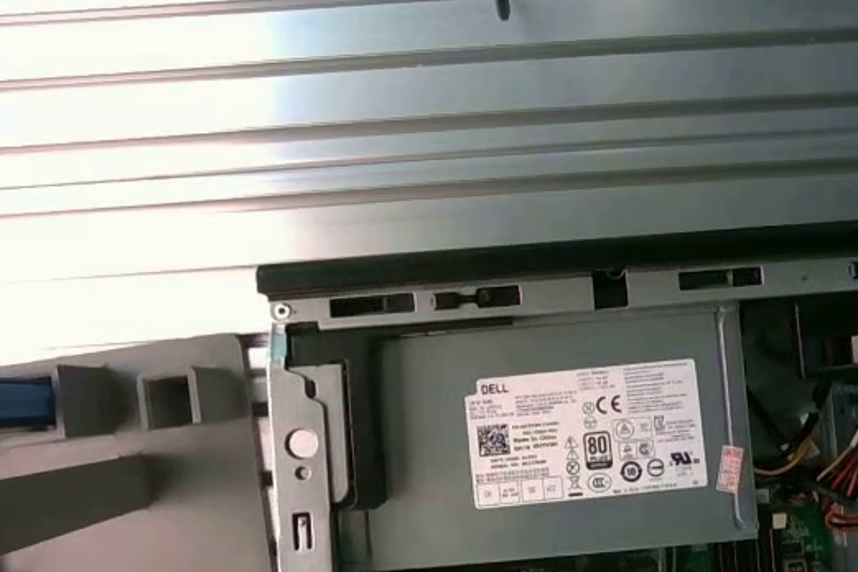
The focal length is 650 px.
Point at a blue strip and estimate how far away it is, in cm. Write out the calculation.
Pixel: (15, 403)
Edge pixels: (19, 378), (19, 429)
Span in pixels = 429 - 378 = 51 px
Real span ≈ 2.5 cm
Distance from the camera = focal length × real span / span in pixels = 650 × 2.5 / 51 = 31.9 cm
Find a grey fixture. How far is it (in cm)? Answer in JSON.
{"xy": [132, 495], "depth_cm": 35.0}
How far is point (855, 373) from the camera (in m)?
0.222
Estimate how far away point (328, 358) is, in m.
0.204
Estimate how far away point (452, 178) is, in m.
0.380
